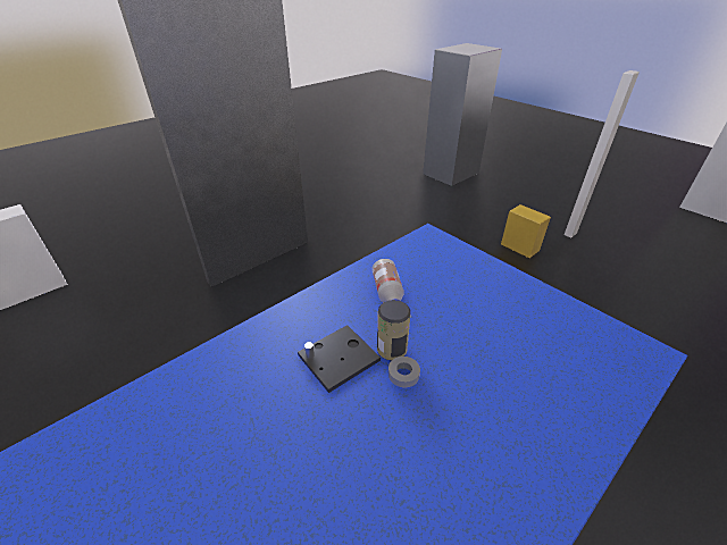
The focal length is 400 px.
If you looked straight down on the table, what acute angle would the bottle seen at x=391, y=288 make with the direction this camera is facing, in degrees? 8 degrees
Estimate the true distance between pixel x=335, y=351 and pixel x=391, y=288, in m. 0.204 m
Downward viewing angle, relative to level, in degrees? 38 degrees
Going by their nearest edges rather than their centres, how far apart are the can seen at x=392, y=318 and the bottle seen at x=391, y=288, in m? 0.068 m
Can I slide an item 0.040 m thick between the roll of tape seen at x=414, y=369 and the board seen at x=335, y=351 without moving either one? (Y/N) N
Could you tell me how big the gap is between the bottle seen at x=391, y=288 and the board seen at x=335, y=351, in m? 0.100 m
